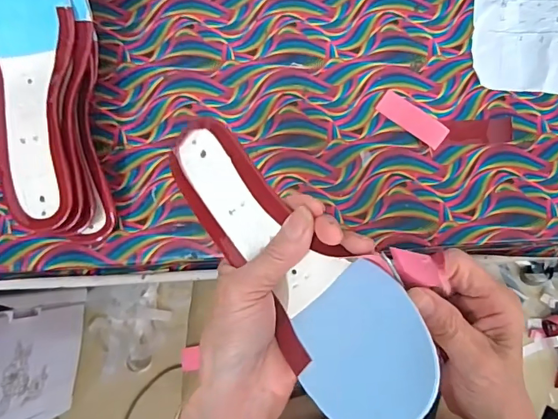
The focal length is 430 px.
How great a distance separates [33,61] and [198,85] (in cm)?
13.1

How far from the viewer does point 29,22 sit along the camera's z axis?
1.320 feet

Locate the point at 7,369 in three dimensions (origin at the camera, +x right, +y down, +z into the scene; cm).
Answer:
(-48.7, 29.7, 92.8)

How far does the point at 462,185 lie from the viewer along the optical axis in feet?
1.227

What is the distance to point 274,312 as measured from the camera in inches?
10.58

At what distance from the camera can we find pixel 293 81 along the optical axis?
16.50 inches

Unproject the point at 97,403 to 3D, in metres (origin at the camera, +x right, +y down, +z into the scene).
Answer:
(-0.421, 0.471, 1.169)

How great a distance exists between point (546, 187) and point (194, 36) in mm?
369

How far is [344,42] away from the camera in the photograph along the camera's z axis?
41.4 cm

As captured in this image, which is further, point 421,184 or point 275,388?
point 421,184

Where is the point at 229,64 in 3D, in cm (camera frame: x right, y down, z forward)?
(-4.3, -14.2, 43.4)

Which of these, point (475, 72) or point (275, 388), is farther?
point (475, 72)

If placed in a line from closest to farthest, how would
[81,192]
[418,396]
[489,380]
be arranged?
1. [418,396]
2. [489,380]
3. [81,192]

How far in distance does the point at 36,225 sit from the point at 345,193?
256 mm

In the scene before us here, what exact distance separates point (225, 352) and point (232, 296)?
3.1 cm

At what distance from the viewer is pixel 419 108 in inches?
15.40

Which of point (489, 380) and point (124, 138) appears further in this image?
point (124, 138)

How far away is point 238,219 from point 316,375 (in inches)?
4.23

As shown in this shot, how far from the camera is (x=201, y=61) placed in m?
0.439

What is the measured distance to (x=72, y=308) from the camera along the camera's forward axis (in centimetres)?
110.8

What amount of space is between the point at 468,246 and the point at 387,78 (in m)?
0.178

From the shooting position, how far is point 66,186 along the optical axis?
0.395 metres

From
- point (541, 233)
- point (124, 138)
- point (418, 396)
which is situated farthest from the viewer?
point (124, 138)
